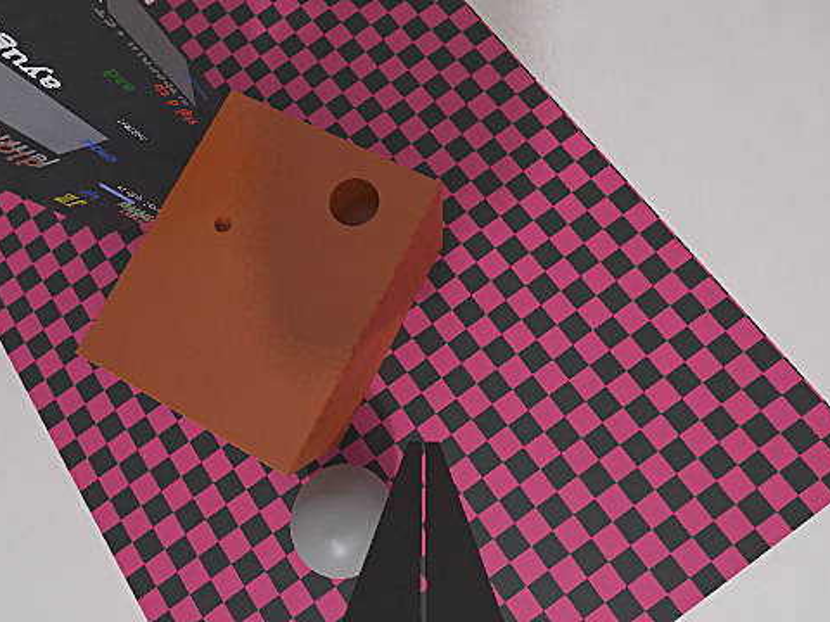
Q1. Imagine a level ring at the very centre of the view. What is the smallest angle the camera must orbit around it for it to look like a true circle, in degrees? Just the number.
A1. 10

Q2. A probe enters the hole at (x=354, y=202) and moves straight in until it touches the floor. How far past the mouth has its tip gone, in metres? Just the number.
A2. 0.015

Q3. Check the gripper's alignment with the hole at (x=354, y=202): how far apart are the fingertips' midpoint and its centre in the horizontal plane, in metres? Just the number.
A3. 0.082

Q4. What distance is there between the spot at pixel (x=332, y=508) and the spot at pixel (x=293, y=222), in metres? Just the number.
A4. 0.099

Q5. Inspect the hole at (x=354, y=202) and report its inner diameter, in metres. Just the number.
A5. 0.016

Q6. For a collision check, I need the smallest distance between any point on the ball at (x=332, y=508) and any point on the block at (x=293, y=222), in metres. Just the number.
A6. 0.006

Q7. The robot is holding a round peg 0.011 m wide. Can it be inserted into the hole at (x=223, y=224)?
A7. no

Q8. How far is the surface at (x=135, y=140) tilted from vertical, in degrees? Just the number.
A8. 0

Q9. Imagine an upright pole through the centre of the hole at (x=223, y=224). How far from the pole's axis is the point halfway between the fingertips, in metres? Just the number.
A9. 0.097

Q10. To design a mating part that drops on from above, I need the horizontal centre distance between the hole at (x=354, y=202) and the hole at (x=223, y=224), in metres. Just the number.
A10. 0.043

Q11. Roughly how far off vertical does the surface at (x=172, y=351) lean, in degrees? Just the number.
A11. 90

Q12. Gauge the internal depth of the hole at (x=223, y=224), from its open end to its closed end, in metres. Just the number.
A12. 0.004

